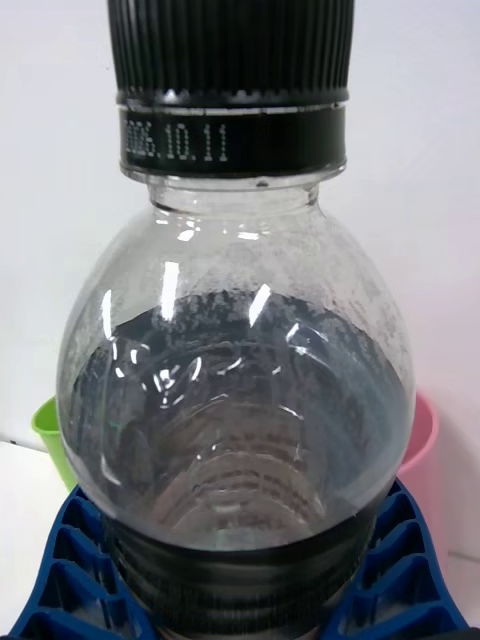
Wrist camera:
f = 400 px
**Question:** How much farther away does pixel [119, 178] sit than pixel [383, 78]?
(A) 28.3 centimeters
(B) 49.8 centimeters
(C) 16.0 centimeters
(D) 9.1 centimeters
**Answer:** C

**Question:** How far is pixel [386, 38] to pixel [383, 78]?
(A) 2.5 centimeters
(B) 11.3 centimeters
(C) 5.3 centimeters
**Answer:** A

**Question:** Compute the depth of pixel [449, 285] in camera coordinates.
(A) 69.8 centimeters
(B) 32.6 centimeters
(C) 149.2 centimeters
(D) 15.3 centimeters
**Answer:** B

